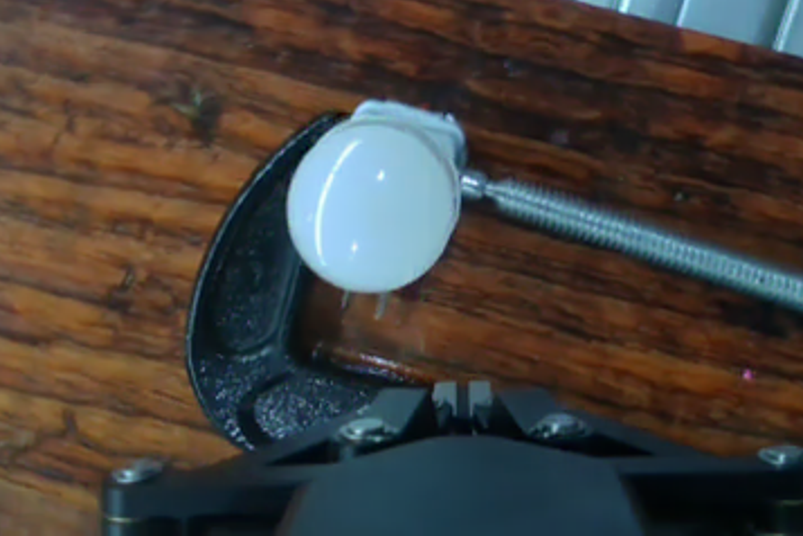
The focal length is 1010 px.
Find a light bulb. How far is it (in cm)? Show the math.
Location: (365, 203)
Edge pixels: (289, 189), (459, 204)
Span in pixels = √((459 − 289)² + (204 − 189)²) = 171 px
Real span ≈ 4.8 cm
Distance from the camera = focal length × real span ÷ span in pixels = 1010 × 4.8 ÷ 171 = 28.4 cm
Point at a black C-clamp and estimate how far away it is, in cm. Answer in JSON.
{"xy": [241, 345], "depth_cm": 38.7}
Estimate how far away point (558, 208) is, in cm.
37.6
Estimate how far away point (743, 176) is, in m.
0.394
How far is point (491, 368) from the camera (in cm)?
40.1
